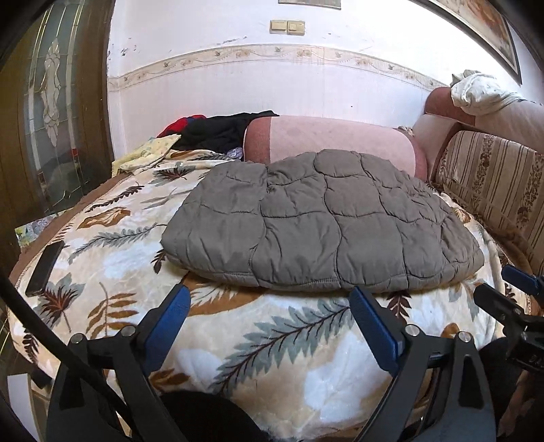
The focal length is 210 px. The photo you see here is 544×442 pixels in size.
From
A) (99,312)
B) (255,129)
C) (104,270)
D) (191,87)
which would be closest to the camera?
(99,312)

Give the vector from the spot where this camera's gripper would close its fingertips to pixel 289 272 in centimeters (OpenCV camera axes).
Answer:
(2.1, 1.6, 10.4)

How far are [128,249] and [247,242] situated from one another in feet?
0.858

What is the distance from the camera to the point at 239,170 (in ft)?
1.283

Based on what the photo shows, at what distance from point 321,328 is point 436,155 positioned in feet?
3.194

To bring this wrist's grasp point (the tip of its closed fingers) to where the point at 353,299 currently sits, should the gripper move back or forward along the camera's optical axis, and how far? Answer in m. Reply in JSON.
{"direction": "back", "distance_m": 0.026}

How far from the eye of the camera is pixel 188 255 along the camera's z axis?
243 millimetres

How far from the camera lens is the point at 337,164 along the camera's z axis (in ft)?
1.190

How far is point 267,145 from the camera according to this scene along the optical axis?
0.753 m

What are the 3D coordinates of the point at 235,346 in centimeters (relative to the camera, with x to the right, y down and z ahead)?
(-4.0, 13.3, 20.7)

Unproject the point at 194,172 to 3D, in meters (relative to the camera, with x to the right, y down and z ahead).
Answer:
(-0.269, -0.198, 0.690)

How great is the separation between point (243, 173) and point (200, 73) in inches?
34.79

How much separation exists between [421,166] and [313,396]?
0.974 meters

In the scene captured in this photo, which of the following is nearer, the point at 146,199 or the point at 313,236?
the point at 313,236

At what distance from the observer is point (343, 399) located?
154 millimetres

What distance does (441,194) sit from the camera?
640 millimetres

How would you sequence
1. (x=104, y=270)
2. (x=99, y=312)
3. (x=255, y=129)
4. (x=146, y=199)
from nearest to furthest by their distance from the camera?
(x=99, y=312)
(x=104, y=270)
(x=146, y=199)
(x=255, y=129)

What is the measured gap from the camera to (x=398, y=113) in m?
0.875

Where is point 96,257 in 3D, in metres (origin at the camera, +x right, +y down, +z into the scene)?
(-0.336, 0.057, 0.297)

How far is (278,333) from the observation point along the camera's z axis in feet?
0.730

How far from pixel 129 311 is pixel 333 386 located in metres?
0.270

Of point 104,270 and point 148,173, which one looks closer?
point 104,270

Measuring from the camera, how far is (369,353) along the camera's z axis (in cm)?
19.4

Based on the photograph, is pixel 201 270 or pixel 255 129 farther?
pixel 255 129

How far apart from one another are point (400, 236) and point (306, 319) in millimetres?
172

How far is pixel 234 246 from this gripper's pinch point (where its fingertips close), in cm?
12.1

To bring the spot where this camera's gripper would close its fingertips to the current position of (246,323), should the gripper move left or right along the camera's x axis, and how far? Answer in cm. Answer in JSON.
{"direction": "left", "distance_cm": 2.9}
